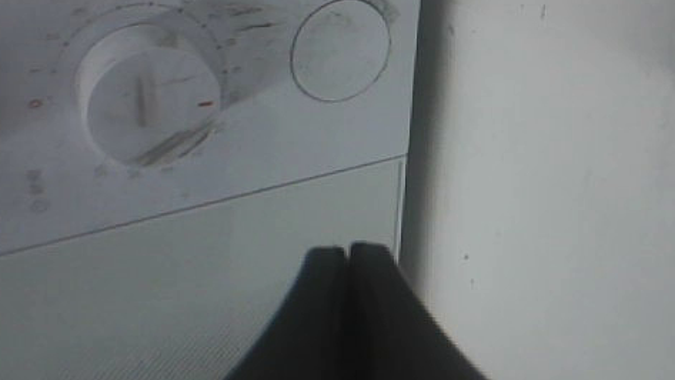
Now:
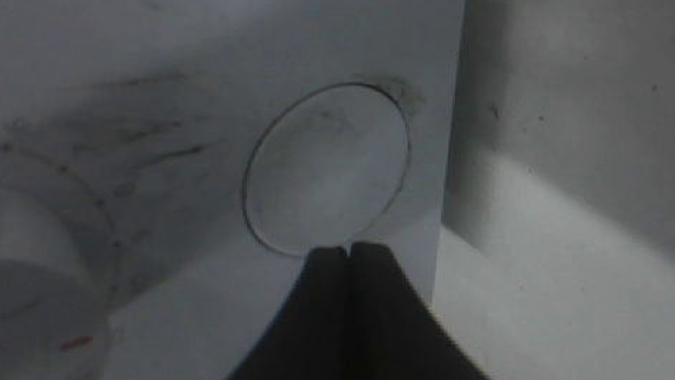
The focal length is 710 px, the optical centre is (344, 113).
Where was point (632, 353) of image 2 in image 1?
[514, 170]
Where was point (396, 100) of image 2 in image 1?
[381, 12]
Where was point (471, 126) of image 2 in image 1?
[439, 42]
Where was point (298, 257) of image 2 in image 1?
[321, 100]
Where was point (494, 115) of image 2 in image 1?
[451, 33]
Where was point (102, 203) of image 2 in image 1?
[219, 47]
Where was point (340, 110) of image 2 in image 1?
[347, 14]
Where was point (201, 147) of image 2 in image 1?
[270, 24]
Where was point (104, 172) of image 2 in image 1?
[222, 30]
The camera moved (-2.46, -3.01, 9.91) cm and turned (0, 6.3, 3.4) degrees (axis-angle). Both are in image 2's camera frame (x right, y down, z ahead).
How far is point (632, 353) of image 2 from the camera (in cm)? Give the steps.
In image 1: (514, 170)
Lens distortion: small
Without the rotation = (514, 170) rotated by (0, -6.3, -3.4) degrees = (436, 161)
Parallax in x = 436 - 632 = -196 px
Pixels from centre = 436 - 344 = 92 px
Depth = (focal length * move right - pixels from centre * move ahead) / parallax = (710 * (-2.46) - 92 * 9.91) / (-196) = (-1746.6 - 911.72) / (-196) = -2658.32 / (-196) = 13.6 cm
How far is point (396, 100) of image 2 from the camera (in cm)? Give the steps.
In image 1: (381, 12)
Lens distortion: small
Without the rotation = (381, 12) rotated by (0, -6.3, -3.4) degrees = (297, 12)
Parallax in x = 297 - 396 = -99 px
Pixels from centre = 297 - 344 = -47 px
Depth = (focal length * move right - pixels from centre * move ahead) / parallax = (710 * (-2.46) - (-47) * 9.91) / (-99) = (-1746.6 - (-465.77)) / (-99) = -1280.83 / (-99) = 12.9 cm
